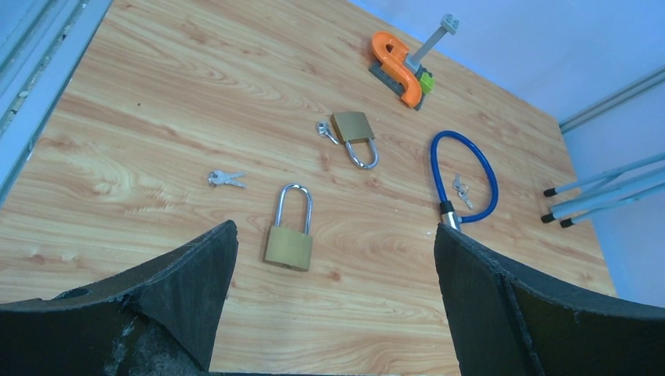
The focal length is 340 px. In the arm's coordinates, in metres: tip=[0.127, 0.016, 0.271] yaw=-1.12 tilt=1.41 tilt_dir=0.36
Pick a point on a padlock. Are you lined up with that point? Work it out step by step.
Padlock: at (289, 243)
Going straight down, the gripper lands at: (215, 312)
Gap right in the image: about 0.071 m
Gap up in the image: about 0.085 m
Image right, in the arm's axes = (cos(yaw), sin(yaw)) = (cos(-1.12), sin(-1.12)) = (0.436, -0.900)
Image up, in the arm's axes = (-sin(yaw), cos(yaw)) = (0.900, 0.436)
Move = gap right * image right + gap up * image up = 0.071 * (0.436, -0.900) + 0.085 * (0.900, 0.436) = (0.107, -0.027) m
Goal = tip + move = (0.127, 0.016) + (0.107, -0.027) = (0.234, -0.011) m
Distance to move = sqrt(0.107^2 + (-0.027)^2) = 0.110 m
Lined up (within 0.02 m)? 0.110 >= 0.02, so no
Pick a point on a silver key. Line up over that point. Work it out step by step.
Silver key: at (220, 178)
Going straight down, the gripper lands at: (215, 312)
Gap right in the image: about -0.022 m
Gap up in the image: about 0.155 m
Image right, in the arm's axes = (cos(yaw), sin(yaw)) = (cos(-1.12), sin(-1.12)) = (0.436, -0.900)
Image up, in the arm's axes = (-sin(yaw), cos(yaw)) = (0.900, 0.436)
Move = gap right * image right + gap up * image up = -0.022 * (0.436, -0.900) + 0.155 * (0.900, 0.436) = (0.130, 0.087) m
Goal = tip + move = (0.127, 0.016) + (0.130, 0.087) = (0.257, 0.103) m
Distance to move = sqrt(0.130^2 + 0.087^2) = 0.156 m
Lined up already (within 0.02 m)? 0.156 >= 0.02, so no
